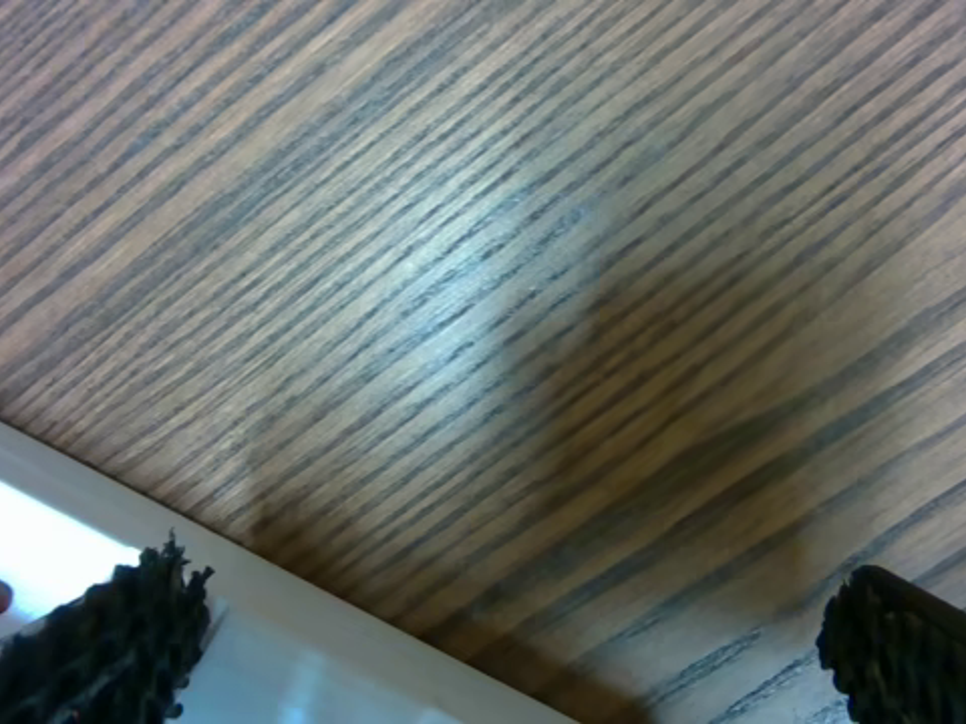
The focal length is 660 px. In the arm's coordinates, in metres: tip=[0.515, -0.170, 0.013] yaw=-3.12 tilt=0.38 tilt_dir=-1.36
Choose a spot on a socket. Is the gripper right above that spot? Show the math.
Socket: pixel (33, 574)
Spot straight below the gripper: (535, 557)
Error right in the image ≈ -0.076 m
Error up in the image ≈ 0.001 m
Image right, in the arm's axes = (cos(yaw), sin(yaw)) = (cos(-3.12), sin(-3.12)) = (-1.000, -0.022)
Image up, in the arm's axes = (-sin(yaw), cos(yaw)) = (0.022, -1.000)
Move = error right × image right + error up × image up = -0.076 × (-1.000, -0.022) + 0.001 × (0.022, -1.000) = (0.076, 0.001) m
Goal = tip + move = (0.515, -0.170) + (0.076, 0.001) = (0.591, -0.169) m
Length of the move = √(0.076² + 0.001²) = 0.076 m
Lined up (within 0.02 m)? 0.076 ≥ 0.02, so no
